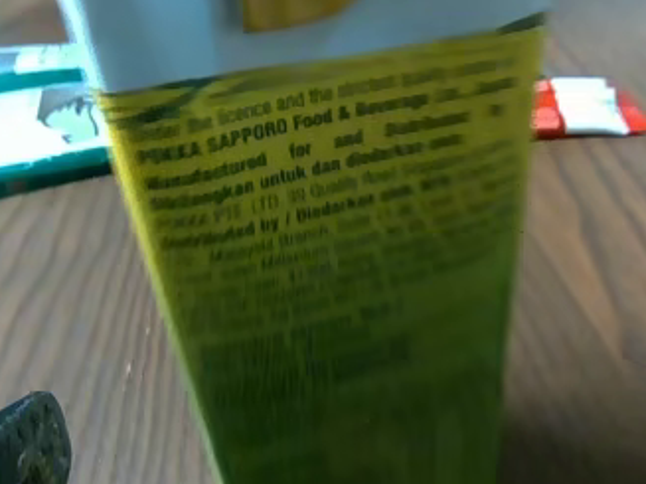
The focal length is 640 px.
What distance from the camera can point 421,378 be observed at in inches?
2.89

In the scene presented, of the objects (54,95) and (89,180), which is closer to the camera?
(89,180)

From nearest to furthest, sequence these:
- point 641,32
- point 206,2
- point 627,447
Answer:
point 206,2, point 627,447, point 641,32

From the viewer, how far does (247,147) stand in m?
0.051

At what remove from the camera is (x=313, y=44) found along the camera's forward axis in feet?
0.158

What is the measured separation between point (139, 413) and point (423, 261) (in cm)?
12.1

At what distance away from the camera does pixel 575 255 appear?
0.631 ft

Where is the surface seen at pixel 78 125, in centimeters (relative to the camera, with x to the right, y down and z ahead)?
(-9.7, -4.6, 25.8)

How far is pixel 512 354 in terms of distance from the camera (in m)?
0.166

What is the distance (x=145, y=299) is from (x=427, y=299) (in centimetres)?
14.4

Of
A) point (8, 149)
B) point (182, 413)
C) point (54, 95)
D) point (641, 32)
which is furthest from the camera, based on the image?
point (641, 32)

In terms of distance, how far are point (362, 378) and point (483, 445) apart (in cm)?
2.6

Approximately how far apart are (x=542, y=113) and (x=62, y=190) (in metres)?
0.187

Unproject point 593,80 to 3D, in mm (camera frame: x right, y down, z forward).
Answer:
(114, -68, 259)

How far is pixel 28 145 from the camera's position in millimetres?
251

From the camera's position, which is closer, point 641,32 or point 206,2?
point 206,2

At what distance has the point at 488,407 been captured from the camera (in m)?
0.081

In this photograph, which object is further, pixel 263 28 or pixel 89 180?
pixel 89 180

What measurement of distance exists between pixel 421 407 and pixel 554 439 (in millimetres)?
84

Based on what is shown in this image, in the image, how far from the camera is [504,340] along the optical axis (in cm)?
7.5

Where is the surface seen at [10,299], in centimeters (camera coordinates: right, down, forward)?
(-9.4, 1.7, 20.2)

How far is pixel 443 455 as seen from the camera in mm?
84

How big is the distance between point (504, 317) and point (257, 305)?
0.030 meters
